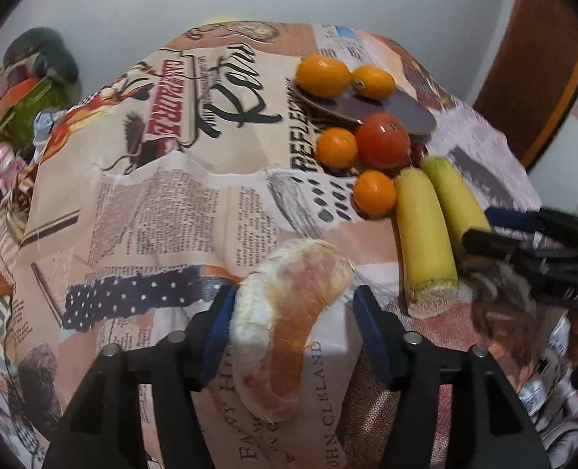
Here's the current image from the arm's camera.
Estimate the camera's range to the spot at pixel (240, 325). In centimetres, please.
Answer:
It's 9.7cm away.
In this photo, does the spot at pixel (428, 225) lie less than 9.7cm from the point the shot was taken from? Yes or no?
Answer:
no
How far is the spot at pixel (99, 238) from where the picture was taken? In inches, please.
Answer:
6.5in, roughly.
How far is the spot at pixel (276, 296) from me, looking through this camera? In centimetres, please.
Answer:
10.8cm, roughly.
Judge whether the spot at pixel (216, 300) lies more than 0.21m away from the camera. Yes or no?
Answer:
no
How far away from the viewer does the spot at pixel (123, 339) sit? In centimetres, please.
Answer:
The camera is 11.6cm from the spot at pixel (123, 339).
